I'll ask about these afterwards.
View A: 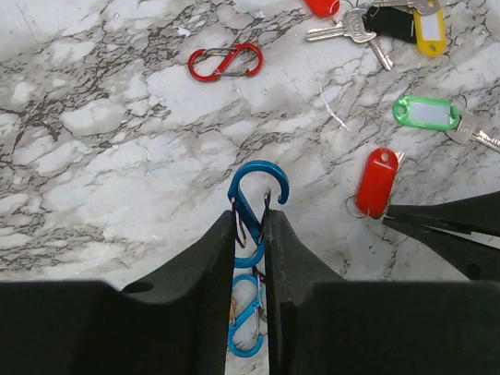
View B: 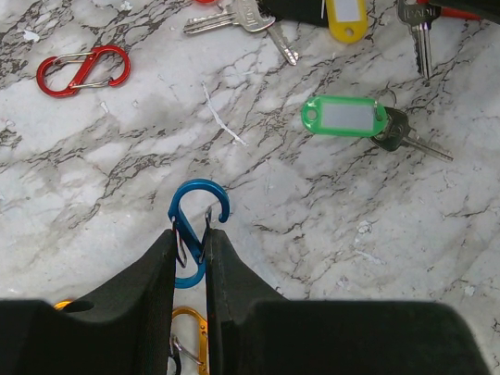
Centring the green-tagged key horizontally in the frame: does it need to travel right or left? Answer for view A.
left
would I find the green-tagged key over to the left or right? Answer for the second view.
right
